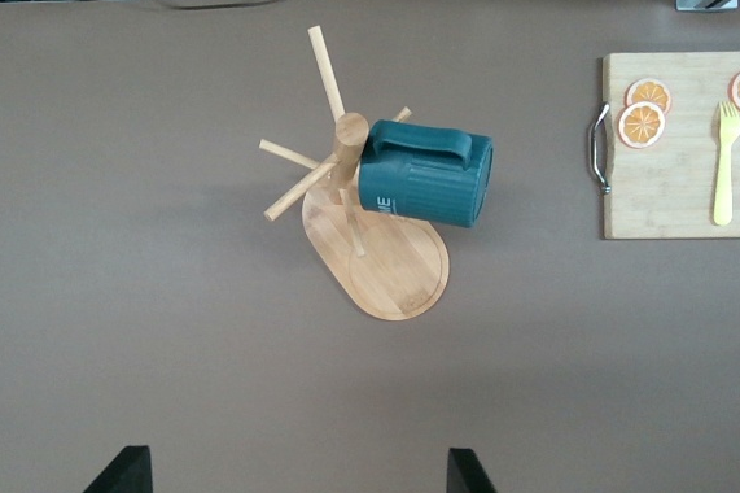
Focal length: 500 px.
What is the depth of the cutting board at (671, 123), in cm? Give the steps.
Real span ≈ 23.8 cm
Edges: (671, 53), (671, 238)
Span in pixels = 238 − 53 = 185 px
Depth = focal length × real span ÷ span in pixels = 500 × 23.8 ÷ 185 = 64.3 cm
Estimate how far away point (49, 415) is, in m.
0.64
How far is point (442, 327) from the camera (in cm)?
65.6
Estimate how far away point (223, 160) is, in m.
0.65
